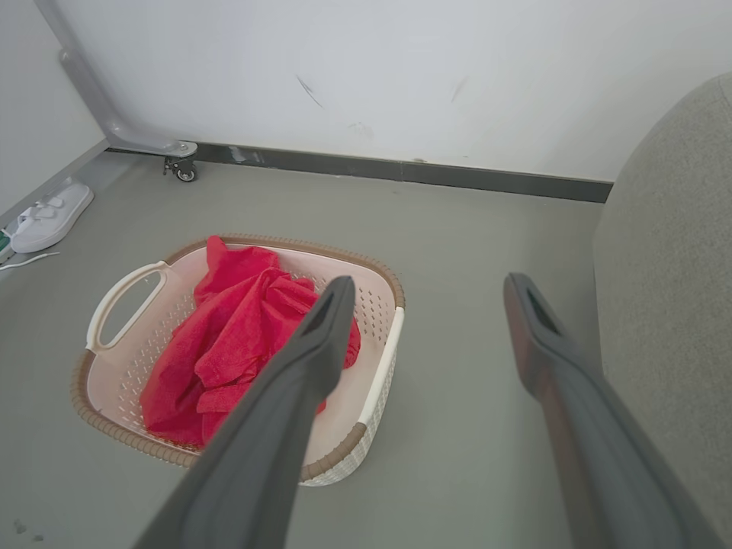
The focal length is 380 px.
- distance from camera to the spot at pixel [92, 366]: 38 cm
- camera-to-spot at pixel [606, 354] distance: 33 cm
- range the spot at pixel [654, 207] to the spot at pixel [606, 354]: 14 cm
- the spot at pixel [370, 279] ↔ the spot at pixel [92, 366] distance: 28 cm
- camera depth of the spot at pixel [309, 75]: 62 cm
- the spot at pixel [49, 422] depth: 51 cm
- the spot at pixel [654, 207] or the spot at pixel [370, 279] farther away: the spot at pixel [370, 279]
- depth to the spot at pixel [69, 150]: 75 cm
